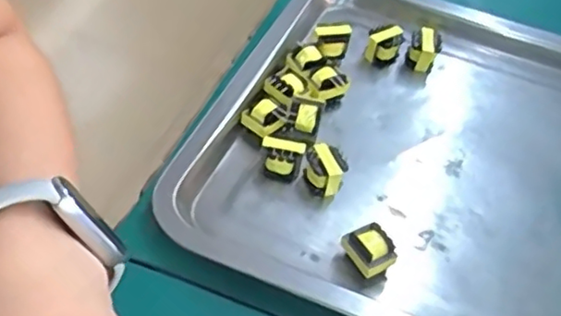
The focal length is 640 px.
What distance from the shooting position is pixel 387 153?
39.3cm

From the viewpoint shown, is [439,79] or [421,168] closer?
[421,168]

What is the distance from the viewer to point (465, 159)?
0.395 metres

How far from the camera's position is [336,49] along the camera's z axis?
0.438 meters

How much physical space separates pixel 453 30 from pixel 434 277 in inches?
8.28

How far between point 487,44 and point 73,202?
33.5 cm

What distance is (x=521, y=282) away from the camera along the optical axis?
33.4cm

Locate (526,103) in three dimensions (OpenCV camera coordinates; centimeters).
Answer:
(16.0, -3.5, 43.3)

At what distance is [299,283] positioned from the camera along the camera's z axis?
307 mm

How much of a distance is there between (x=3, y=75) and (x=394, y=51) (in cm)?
25.4

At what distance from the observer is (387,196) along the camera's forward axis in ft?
1.215

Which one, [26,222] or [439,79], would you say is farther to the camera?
[439,79]

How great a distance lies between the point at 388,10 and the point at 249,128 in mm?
163

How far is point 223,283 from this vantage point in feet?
1.031

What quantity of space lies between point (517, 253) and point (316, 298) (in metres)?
0.117

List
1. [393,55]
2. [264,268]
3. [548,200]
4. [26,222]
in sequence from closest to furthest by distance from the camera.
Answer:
[26,222] → [264,268] → [548,200] → [393,55]

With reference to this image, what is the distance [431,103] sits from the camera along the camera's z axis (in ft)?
1.421

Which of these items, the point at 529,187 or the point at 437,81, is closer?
the point at 529,187

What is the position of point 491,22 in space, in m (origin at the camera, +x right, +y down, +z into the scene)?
(0.151, -0.096, 0.478)

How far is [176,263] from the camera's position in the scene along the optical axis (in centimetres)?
32.0

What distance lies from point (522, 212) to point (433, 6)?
0.177 m

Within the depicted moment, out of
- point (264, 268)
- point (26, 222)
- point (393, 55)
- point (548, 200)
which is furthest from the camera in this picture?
point (393, 55)

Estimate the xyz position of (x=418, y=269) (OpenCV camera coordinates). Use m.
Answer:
(0.073, 0.060, 0.341)
